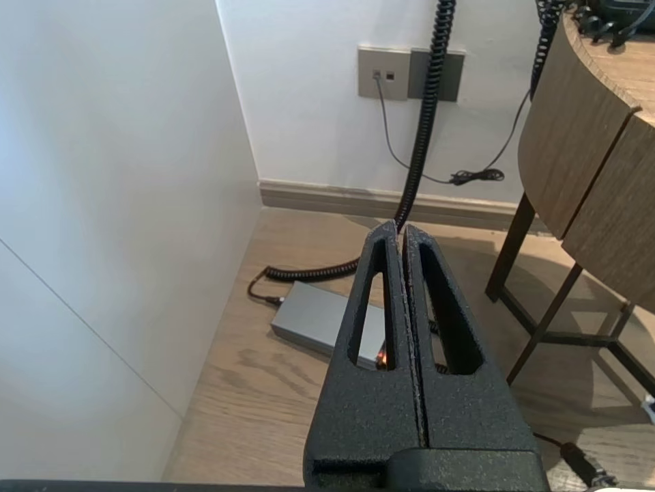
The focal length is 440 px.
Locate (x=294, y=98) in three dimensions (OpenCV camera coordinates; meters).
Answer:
(-0.066, -0.304, 0.928)

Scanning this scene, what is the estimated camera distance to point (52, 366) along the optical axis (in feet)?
1.611

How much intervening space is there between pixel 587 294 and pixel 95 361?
0.910 meters

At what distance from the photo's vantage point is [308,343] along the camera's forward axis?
0.883 metres

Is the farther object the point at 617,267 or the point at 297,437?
the point at 297,437

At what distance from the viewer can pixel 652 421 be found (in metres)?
0.712

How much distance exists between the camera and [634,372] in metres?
0.722

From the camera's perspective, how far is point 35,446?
1.578 feet

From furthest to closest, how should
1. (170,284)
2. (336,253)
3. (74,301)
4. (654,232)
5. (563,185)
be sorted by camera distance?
1. (336,253)
2. (170,284)
3. (74,301)
4. (563,185)
5. (654,232)

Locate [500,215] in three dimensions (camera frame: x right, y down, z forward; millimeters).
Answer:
(433, -76, 1076)

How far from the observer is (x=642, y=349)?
2.607 ft

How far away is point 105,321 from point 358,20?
2.053ft

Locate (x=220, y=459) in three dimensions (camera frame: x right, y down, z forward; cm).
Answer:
(-18.7, 37.5, 78.8)

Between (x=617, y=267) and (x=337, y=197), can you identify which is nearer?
(x=617, y=267)

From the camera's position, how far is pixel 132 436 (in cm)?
66.7

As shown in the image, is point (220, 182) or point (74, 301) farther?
point (220, 182)

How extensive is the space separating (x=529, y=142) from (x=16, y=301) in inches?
20.99

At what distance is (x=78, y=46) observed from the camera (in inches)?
18.65

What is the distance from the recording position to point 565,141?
39.1cm

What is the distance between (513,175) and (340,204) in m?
0.423

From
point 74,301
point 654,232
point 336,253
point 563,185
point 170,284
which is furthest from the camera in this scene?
point 336,253

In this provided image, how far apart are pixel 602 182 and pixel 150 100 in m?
0.551

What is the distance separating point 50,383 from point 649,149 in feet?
1.974
